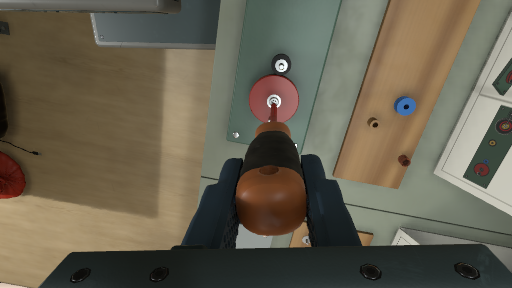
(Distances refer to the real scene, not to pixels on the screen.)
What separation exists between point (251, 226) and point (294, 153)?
0.046 m

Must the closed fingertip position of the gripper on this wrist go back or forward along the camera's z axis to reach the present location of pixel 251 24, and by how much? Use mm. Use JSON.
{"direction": "forward", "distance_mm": 146}

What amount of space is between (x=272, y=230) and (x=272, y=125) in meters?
0.090

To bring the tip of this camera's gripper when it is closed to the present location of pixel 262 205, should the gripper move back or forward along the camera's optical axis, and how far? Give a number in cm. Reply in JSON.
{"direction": "back", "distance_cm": 4.6}

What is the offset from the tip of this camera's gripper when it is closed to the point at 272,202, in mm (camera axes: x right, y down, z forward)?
(-3, 8, -47)

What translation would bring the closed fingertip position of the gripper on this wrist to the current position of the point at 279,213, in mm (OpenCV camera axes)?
(0, 13, -45)

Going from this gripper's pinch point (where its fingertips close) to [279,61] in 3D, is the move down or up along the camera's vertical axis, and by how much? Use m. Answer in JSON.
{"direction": "up", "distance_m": 0.104}

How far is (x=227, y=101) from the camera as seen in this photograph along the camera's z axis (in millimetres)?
358

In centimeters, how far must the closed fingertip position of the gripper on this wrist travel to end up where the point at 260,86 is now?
17.5

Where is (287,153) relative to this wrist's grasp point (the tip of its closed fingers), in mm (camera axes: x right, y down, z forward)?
(7, -11, -19)

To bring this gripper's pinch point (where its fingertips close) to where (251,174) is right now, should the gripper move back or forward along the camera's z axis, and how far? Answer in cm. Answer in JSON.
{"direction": "back", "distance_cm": 3.8}

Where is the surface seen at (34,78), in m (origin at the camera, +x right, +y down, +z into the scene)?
(-0.942, -0.279, 1.198)

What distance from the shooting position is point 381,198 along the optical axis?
39.7 cm

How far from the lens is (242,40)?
1.037 feet

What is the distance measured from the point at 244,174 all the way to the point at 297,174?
0.024 m

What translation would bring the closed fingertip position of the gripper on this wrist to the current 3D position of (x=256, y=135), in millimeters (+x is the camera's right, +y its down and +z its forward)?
(-9, -22, 34)

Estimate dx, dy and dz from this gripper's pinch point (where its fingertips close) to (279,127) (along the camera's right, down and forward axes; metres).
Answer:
(0.007, -0.027, 0.031)

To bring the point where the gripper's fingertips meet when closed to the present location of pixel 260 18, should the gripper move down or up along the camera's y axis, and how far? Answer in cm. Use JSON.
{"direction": "up", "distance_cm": 15.2}

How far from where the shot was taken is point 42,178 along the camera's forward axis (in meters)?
1.392

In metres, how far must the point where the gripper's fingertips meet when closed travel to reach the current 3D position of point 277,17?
0.209
